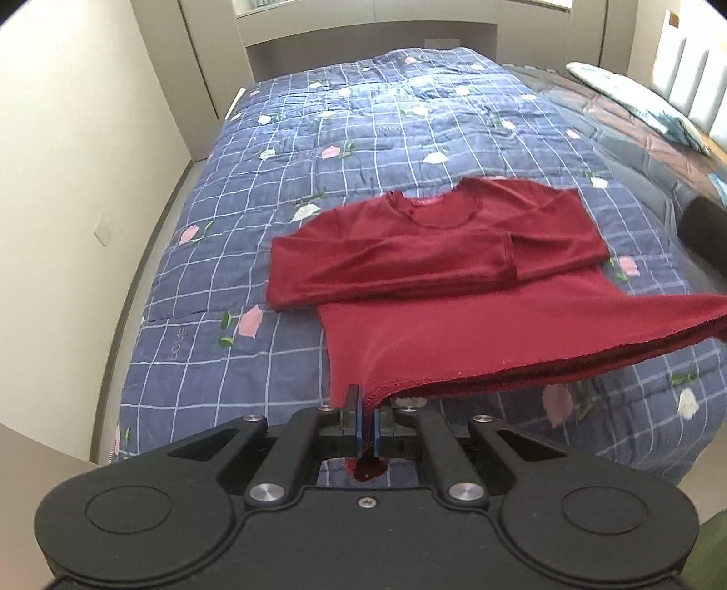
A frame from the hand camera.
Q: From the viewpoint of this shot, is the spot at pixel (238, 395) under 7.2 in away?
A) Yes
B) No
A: B)
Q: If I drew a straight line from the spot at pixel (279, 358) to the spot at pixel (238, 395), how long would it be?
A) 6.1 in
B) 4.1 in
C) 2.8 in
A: C)
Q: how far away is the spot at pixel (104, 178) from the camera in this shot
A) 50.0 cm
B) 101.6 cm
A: B)
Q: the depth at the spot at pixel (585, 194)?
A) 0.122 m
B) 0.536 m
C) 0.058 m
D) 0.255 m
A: B)
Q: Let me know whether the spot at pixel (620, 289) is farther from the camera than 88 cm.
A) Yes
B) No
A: B)
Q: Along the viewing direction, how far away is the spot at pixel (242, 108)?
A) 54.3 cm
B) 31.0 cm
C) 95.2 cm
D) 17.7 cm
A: C)
